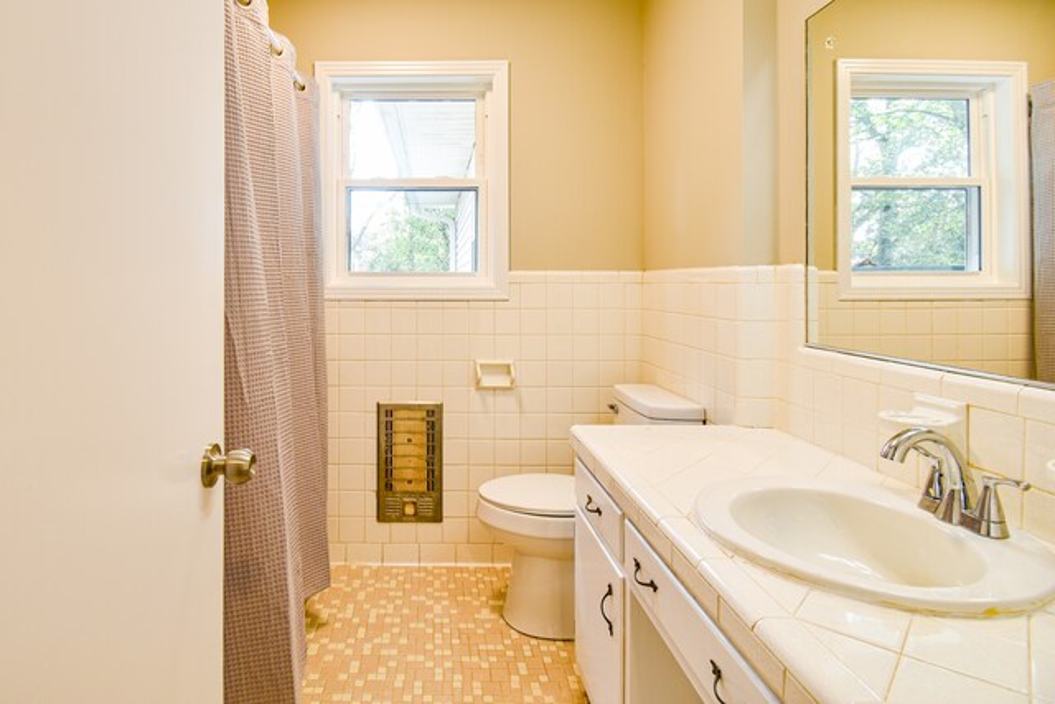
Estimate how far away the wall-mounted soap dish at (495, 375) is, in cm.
274.8
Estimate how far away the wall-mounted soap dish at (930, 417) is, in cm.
112.4
